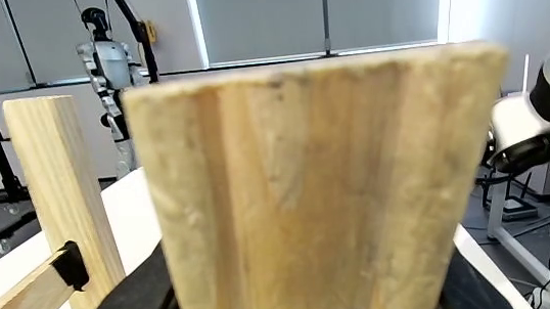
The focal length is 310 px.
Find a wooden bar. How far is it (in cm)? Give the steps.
Position in the image: (43, 123)
Edge pixels: (37, 216), (100, 197)
Apparent span = sqrt((100 - 37)^2 + (216 - 197)^2) = 66 px
Real span: about 4.3 cm
Depth = focal length * real span / apparent span = 310 * 4.3 / 66 = 20.2 cm
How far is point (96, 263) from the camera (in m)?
0.214
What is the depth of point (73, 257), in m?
0.201
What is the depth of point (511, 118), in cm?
36.0
